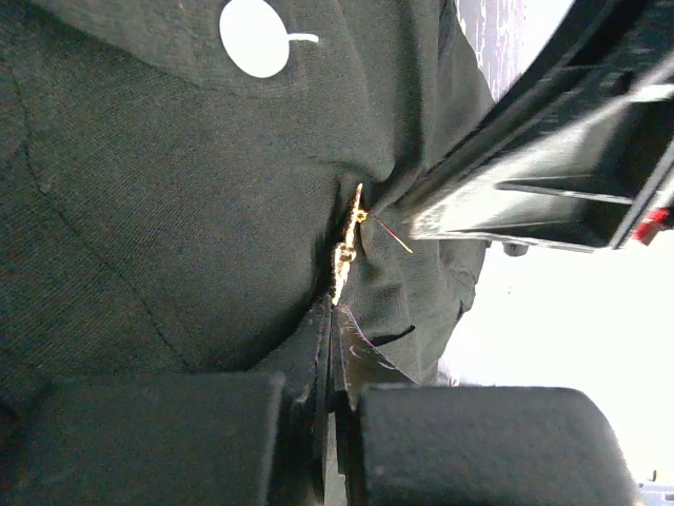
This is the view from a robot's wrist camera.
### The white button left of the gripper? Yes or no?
Yes.

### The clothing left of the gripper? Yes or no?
Yes.

